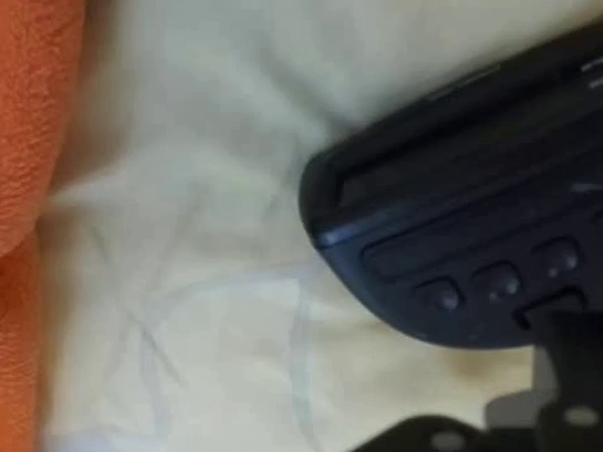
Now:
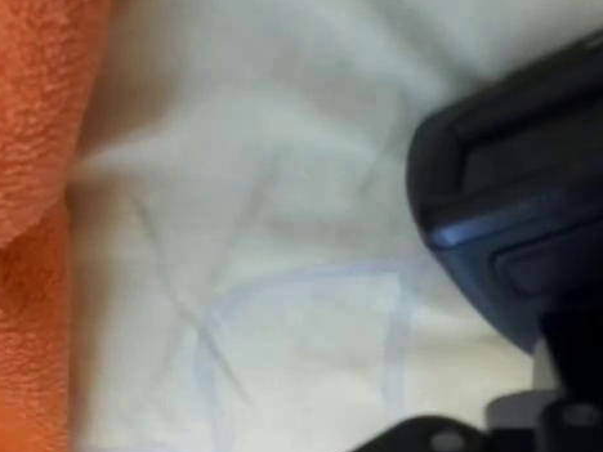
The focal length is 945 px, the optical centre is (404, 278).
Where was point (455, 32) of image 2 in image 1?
[332, 95]
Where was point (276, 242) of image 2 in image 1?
[203, 255]
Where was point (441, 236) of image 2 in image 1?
[324, 238]
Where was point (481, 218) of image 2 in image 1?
[353, 223]
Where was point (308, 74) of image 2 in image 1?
[225, 126]
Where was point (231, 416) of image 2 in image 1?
[170, 400]
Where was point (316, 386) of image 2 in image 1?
[238, 371]
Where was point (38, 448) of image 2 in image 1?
[12, 432]
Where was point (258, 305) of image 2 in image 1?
[190, 307]
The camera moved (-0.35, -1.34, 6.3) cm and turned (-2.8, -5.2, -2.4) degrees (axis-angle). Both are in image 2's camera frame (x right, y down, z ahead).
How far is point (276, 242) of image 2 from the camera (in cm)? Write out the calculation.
In image 1: (203, 255)
Lens distortion: small
With the camera's turn undone = (203, 255) rotated by (2.8, 5.2, 2.4) degrees = (293, 203)
Shift in y = 203 - 242 = -39 px
Pixels from centre = 203 - 278 = -75 px
Depth = (focal length * move down - pixels from centre * move ahead) / shift = (945 * (-1.34) - (-75) * 6.3) / (-39) = (-1266.3 - (-472.5)) / (-39) = -793.8 / (-39) = 20.4 cm
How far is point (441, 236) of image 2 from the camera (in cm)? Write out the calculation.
In image 1: (324, 238)
Lens distortion: small
With the camera's turn undone = (324, 238) rotated by (2.8, 5.2, 2.4) degrees = (413, 190)
Shift in y = 190 - 236 = -46 px
Pixels from centre = 190 - 278 = -88 px
Depth = (focal length * move down - pixels from centre * move ahead) / shift = (945 * (-1.34) - (-88) * 6.3) / (-46) = (-1266.3 - (-554.4)) / (-46) = -711.9 / (-46) = 15.5 cm
